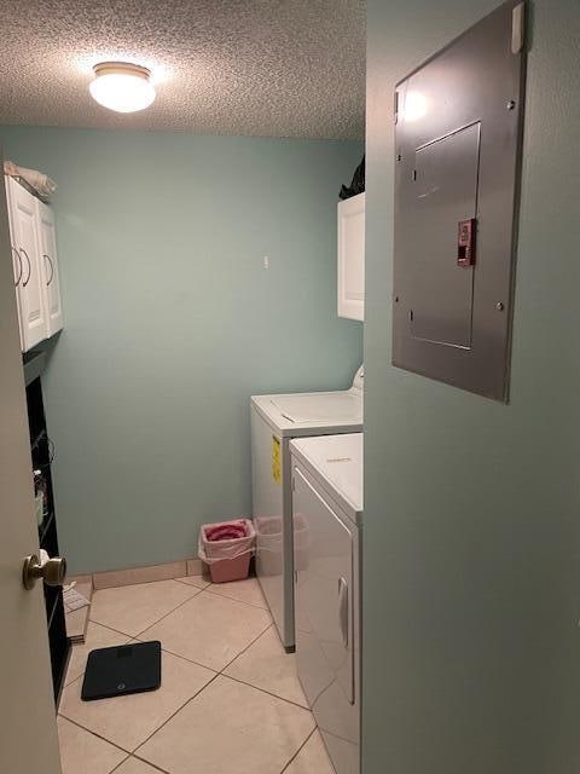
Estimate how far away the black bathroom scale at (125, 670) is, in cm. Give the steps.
Edges: (82, 677), (161, 665)
Real size ≈ 33.4 cm
Size in pixels = √((161 - 82)² + (677 - 665)²) = 80 px
Focal length ≈ 560 px
Depth = focal length × real size / size in pixels = 560 × 33.4 / 80 = 233.8 cm
